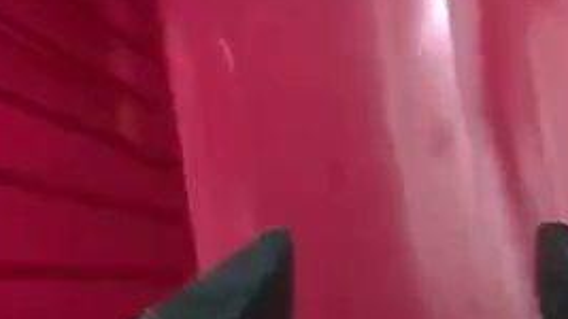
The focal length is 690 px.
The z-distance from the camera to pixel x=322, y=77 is 396 mm.
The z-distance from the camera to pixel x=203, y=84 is 412 mm.
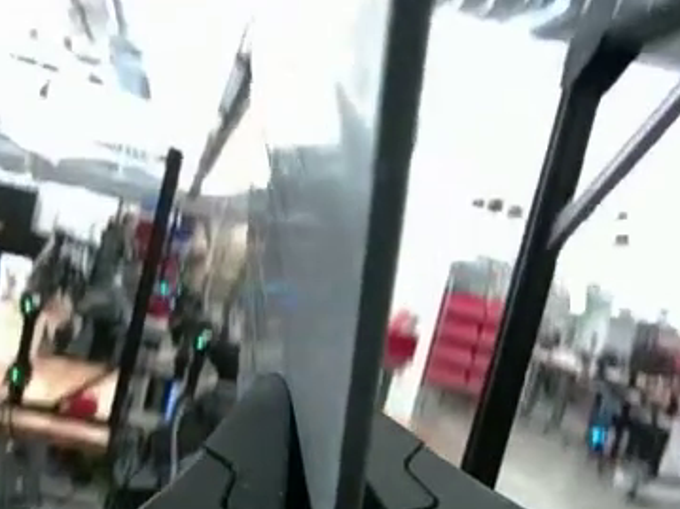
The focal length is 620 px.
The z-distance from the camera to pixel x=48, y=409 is 1980 mm.
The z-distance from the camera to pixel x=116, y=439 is 1994 mm.
